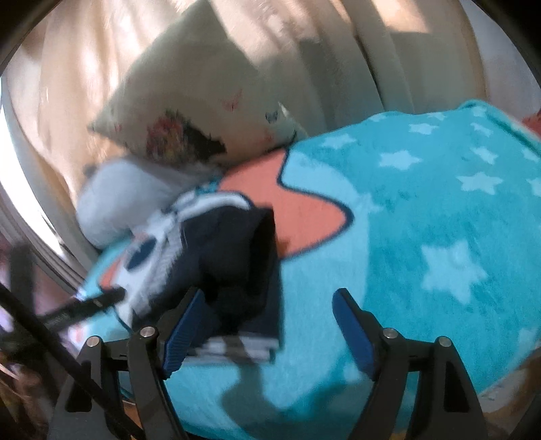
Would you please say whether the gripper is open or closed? It's open.
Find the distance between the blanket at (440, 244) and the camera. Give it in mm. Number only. 123
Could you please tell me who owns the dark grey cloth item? I can't tell from the photo.
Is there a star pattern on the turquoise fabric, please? Yes, there is.
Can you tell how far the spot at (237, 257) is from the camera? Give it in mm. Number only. 140
